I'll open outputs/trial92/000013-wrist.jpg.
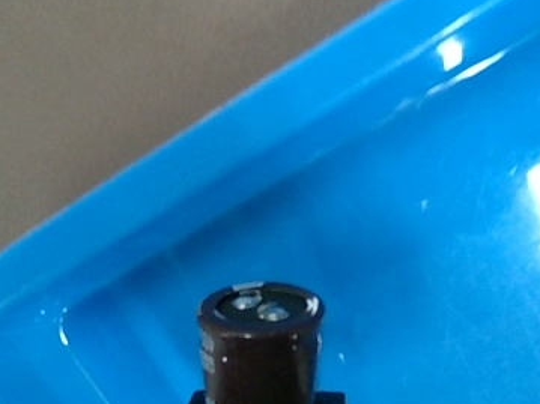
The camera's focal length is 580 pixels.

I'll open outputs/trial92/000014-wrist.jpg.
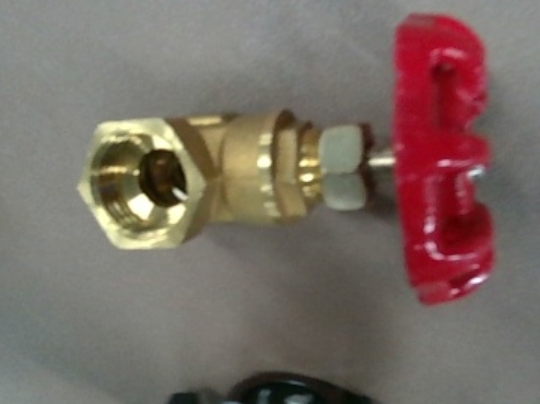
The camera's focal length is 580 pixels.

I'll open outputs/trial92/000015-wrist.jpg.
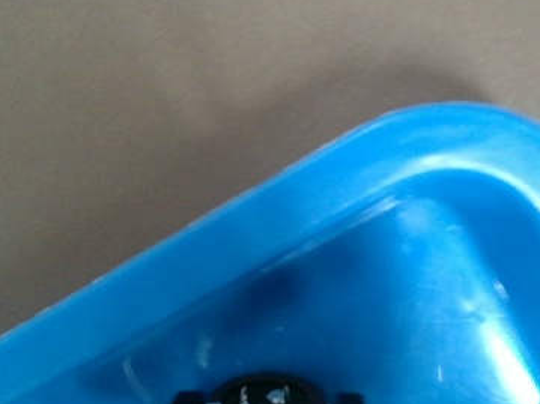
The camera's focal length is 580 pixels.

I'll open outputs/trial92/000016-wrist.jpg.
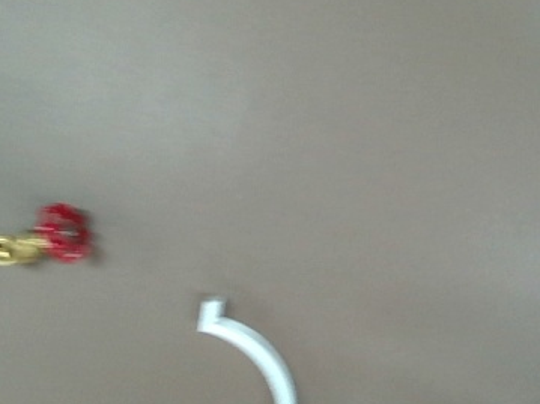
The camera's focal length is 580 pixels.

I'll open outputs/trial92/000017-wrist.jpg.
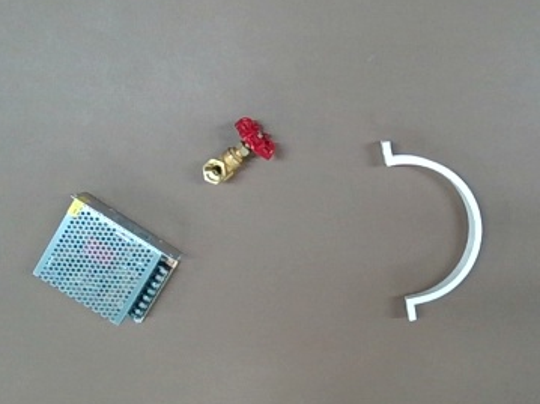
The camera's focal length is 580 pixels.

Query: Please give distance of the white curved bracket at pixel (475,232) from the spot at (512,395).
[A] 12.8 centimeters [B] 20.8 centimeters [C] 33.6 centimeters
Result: B
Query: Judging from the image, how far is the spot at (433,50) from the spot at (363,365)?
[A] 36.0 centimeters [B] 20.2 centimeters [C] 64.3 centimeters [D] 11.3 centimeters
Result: A
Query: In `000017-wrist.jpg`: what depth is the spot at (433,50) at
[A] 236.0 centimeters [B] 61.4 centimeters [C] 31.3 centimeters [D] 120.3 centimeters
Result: B
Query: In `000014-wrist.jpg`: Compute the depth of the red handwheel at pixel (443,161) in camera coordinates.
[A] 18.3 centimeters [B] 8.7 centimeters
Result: B
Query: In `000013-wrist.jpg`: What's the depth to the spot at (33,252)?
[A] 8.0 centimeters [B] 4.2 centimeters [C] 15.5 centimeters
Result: C
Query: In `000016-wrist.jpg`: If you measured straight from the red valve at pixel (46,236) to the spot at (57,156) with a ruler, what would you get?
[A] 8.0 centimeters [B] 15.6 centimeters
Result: A
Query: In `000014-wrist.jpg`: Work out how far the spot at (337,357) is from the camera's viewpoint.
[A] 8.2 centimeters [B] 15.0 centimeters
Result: B
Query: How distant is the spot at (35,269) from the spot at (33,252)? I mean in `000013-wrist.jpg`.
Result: 0.5 centimeters
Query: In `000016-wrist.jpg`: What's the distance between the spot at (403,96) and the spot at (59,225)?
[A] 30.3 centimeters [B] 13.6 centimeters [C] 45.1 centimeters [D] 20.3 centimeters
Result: A
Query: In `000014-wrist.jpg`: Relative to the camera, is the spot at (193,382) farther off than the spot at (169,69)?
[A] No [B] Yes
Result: B
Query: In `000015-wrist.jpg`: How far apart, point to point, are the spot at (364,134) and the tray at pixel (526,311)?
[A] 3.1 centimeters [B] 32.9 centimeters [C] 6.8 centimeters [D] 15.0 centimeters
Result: C
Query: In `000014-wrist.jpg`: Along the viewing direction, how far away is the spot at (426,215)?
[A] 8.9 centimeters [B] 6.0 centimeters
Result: A
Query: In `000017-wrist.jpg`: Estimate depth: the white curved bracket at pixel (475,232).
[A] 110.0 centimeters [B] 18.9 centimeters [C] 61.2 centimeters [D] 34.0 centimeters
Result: C
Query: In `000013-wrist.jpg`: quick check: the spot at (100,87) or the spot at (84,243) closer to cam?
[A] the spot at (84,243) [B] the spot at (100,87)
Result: A
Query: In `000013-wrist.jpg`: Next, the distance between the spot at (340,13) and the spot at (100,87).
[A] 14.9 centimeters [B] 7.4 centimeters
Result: B
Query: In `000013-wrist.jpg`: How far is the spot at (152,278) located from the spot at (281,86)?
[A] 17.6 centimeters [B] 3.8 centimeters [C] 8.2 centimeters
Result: C
